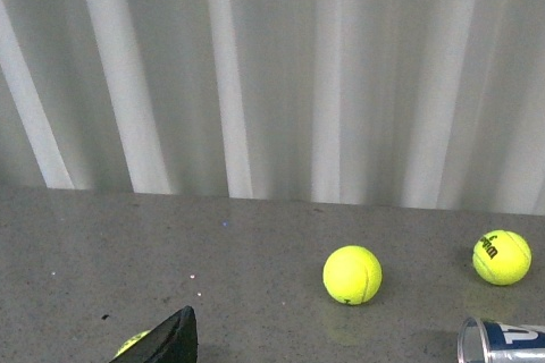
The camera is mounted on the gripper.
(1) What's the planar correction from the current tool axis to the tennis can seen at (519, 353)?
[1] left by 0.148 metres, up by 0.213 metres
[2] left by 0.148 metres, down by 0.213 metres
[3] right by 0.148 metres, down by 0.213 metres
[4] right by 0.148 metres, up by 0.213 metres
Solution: [3] right by 0.148 metres, down by 0.213 metres
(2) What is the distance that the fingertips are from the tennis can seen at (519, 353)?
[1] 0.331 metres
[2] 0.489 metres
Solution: [1] 0.331 metres
